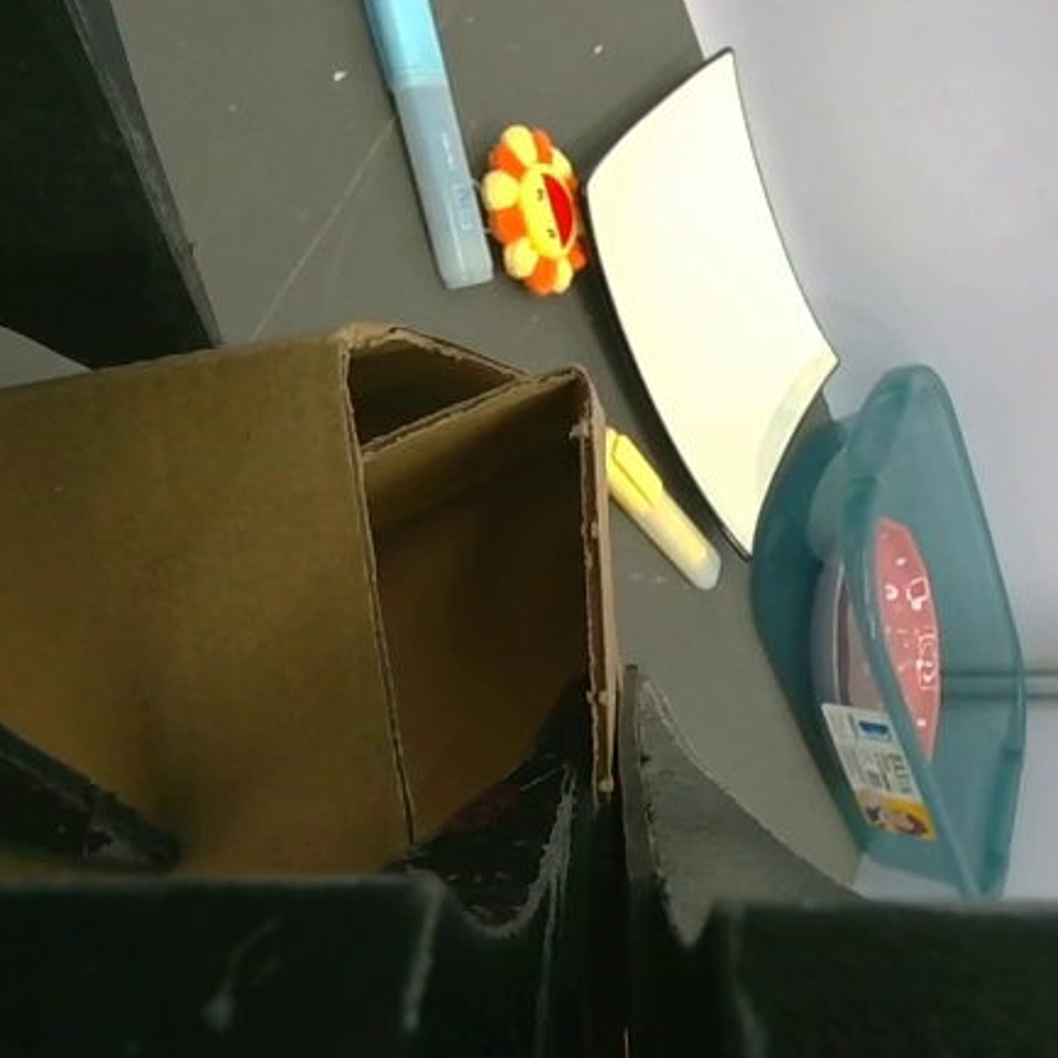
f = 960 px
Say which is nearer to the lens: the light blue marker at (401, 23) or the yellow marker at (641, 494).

light blue marker

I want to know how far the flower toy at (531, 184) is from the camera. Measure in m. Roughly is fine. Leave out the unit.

0.39

